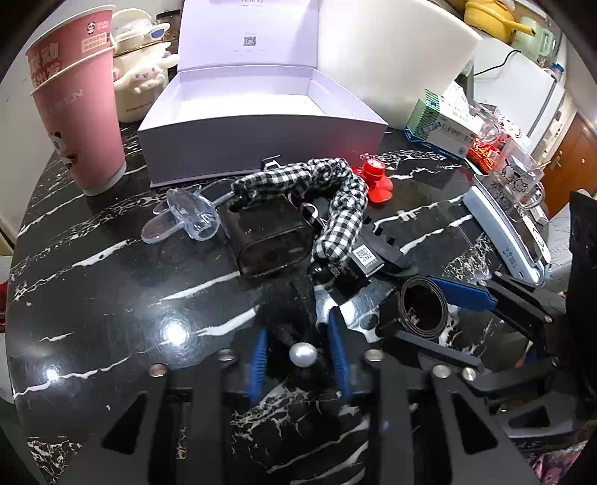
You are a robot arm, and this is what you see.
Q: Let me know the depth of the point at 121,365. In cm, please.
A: 9.4
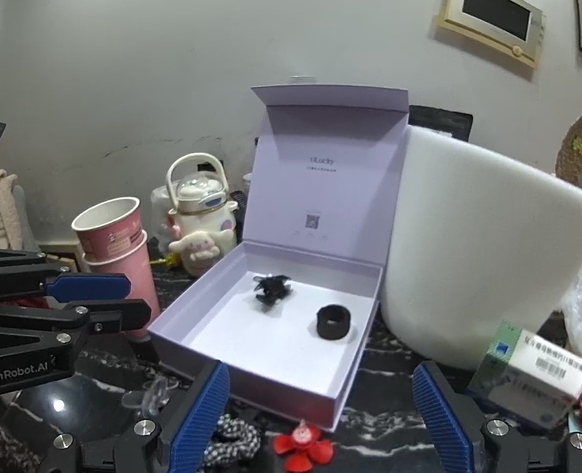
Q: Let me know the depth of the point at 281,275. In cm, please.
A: 44.0
